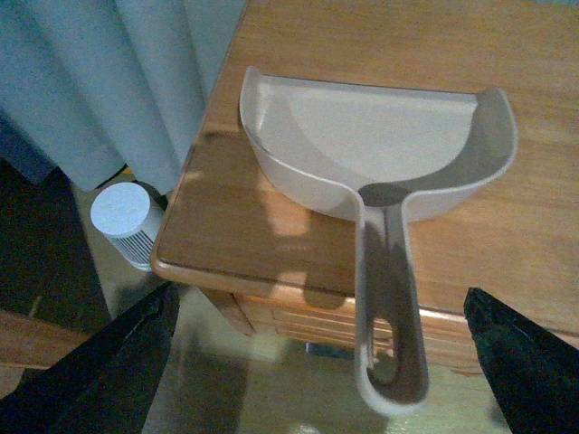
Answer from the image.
Input: Say the depth of the dustpan @ (381, 154). [millimetres] Number only.
Output: 320
Input: point (270, 39) further from lens than the white cylinder @ (127, 221)
True or false?
Output: False
Input: Tell me how far into the scene point (481, 299) sits, measured from the camera. [millimetres] Number only.
Output: 98
Input: How much farther into the scene does point (148, 142) lie than point (466, 75) (millimetres)? Number only.
Output: 284
Input: Checking: how far is point (137, 123) from my camera right now (millimetres)? Number only.
Output: 605
Input: Say the depth of point (108, 256). [millimetres] Number only.
Output: 783
Input: how far away is point (97, 47) from the camera in this shot
[millimetres] Number only.
Output: 488
